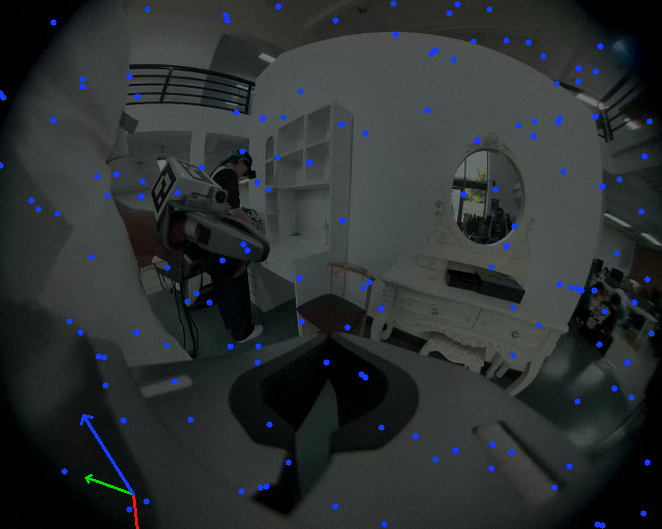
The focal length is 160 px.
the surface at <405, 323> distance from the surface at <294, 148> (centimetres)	195.0
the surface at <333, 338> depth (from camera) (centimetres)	9.6
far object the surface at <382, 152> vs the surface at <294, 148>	surface at <294, 148>
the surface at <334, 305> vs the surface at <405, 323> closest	surface at <405, 323>
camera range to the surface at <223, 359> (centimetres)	6.1
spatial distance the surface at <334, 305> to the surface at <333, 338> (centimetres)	109.9
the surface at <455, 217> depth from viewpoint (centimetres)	86.2
